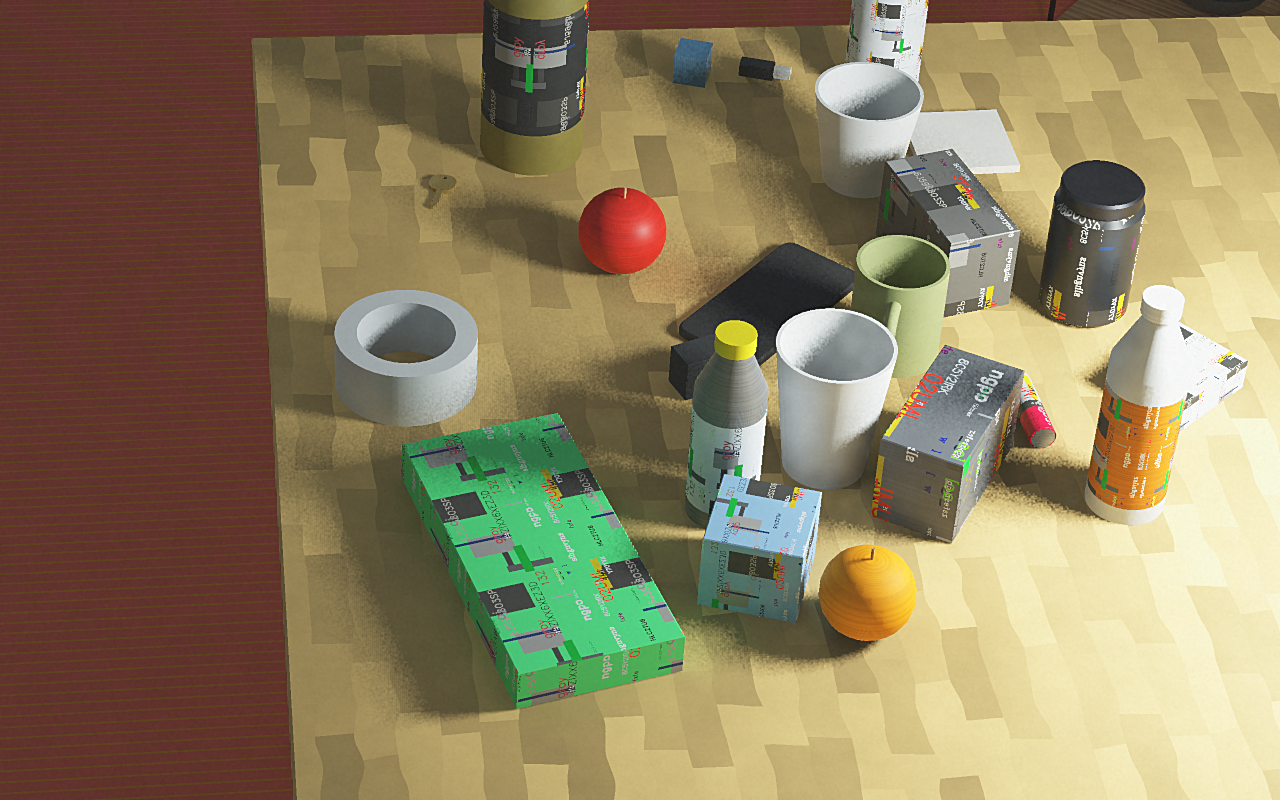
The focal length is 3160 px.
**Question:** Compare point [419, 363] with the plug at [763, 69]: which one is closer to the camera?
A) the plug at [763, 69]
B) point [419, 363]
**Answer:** B)

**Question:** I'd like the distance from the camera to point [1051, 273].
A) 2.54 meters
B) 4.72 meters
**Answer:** A)

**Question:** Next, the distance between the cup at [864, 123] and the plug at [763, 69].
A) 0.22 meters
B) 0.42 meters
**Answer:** A)

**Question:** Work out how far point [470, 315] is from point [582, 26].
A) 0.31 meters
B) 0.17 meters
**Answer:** A)

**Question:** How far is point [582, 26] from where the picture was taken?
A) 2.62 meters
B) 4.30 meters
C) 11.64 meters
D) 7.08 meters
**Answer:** A)

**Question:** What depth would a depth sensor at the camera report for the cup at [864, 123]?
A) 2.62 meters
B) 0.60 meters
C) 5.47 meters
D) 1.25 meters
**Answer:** A)

